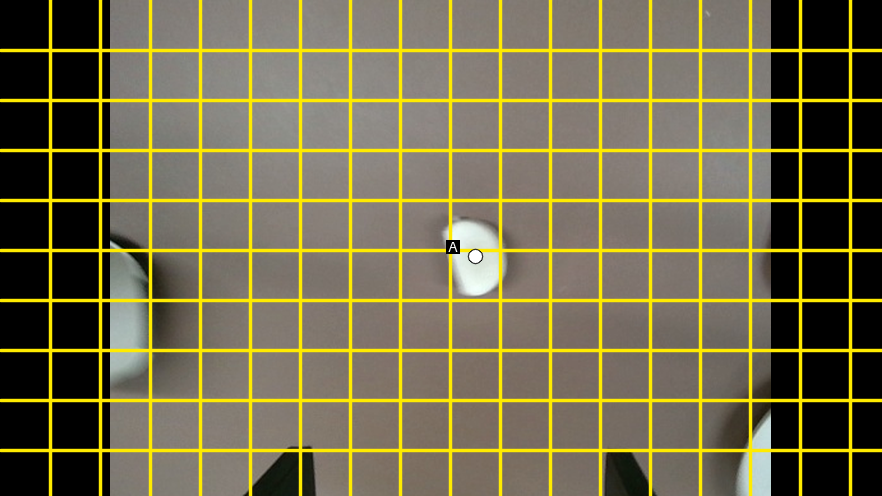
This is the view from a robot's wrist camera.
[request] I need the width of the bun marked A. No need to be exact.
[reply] Something like 5 cm.
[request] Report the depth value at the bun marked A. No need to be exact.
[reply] Maybe 40 cm.
